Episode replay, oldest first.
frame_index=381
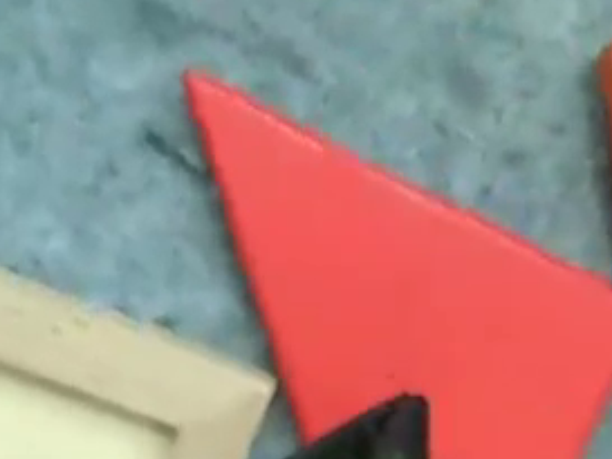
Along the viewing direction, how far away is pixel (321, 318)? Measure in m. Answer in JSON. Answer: {"result_m": 0.138}
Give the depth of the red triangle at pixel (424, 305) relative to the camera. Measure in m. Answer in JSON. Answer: {"result_m": 0.136}
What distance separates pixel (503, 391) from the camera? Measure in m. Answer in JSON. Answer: {"result_m": 0.135}
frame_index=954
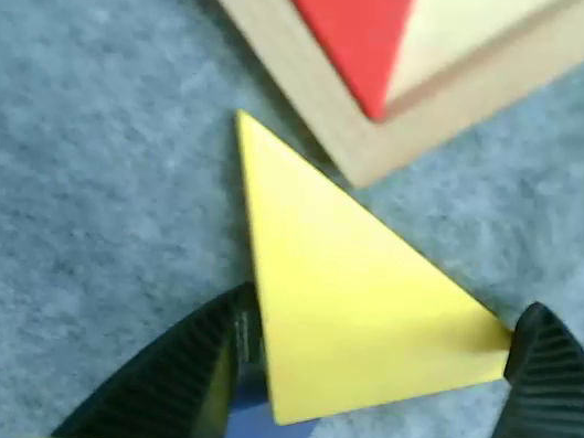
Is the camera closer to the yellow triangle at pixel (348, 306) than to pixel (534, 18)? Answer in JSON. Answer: {"result": false}
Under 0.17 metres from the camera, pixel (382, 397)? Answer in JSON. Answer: {"result": true}
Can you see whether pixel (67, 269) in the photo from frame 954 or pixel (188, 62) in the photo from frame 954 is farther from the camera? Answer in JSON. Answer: {"result": "pixel (67, 269) in the photo from frame 954"}
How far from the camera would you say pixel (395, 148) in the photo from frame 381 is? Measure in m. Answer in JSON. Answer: {"result_m": 0.141}
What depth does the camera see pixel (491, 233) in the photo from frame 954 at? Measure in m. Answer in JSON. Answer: {"result_m": 0.109}
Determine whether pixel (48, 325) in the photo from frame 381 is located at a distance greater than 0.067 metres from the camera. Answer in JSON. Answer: {"result": true}
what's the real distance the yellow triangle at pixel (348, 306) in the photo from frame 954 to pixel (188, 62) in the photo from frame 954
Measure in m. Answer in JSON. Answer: {"result_m": 0.060}
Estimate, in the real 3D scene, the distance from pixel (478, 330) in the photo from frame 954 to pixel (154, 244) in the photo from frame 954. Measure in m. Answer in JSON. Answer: {"result_m": 0.076}
